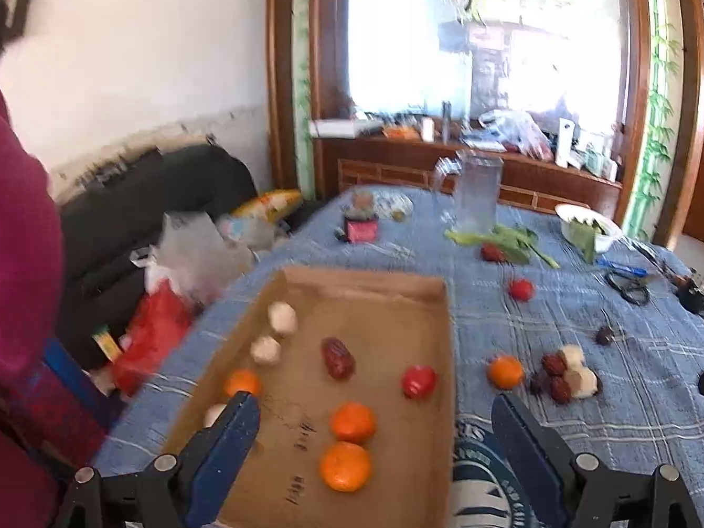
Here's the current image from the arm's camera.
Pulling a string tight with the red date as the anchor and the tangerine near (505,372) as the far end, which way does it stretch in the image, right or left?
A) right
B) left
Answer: A) right
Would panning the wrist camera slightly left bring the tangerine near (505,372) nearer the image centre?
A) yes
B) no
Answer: B) no
